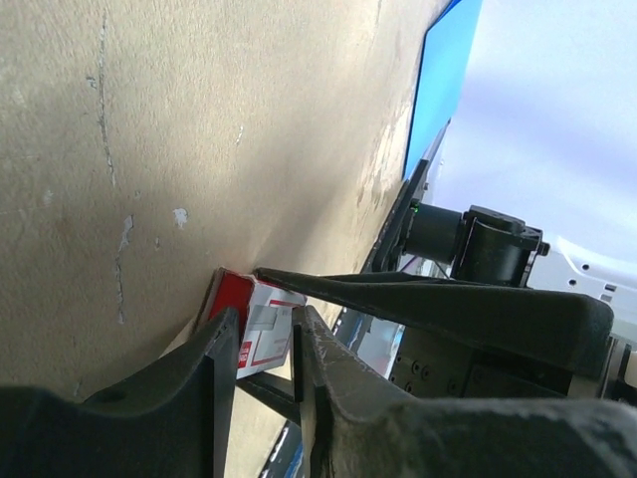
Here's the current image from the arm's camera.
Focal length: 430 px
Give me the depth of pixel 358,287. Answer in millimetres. approximately 162 millimetres
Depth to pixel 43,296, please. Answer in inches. approximately 3.4 inches
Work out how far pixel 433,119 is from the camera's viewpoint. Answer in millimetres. approximately 523 millimetres
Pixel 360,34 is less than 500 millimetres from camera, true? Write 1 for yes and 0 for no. 1
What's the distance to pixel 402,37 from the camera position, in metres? approximately 0.314 metres
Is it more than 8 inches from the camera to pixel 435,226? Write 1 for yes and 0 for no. 1
